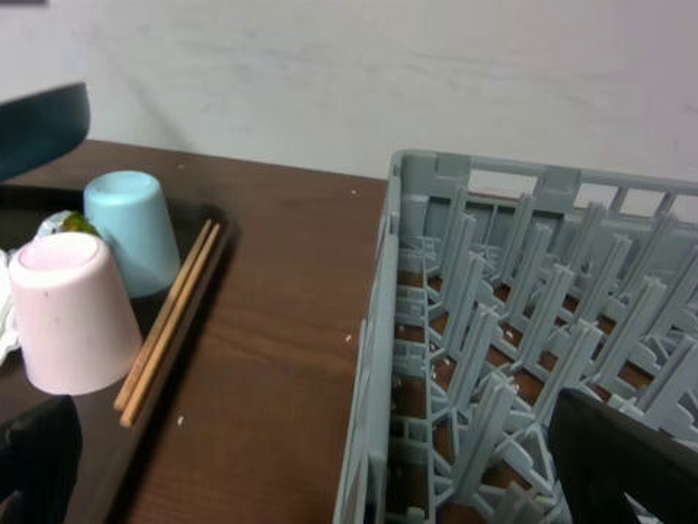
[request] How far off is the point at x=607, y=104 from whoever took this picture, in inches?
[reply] 21.0 in
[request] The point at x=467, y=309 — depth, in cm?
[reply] 36.4 cm
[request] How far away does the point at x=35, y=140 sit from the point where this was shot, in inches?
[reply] 13.1 in
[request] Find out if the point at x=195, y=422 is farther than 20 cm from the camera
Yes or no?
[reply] yes
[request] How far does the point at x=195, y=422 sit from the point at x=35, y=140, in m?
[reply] 0.240 m
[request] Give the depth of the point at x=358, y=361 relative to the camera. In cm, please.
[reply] 34.2 cm
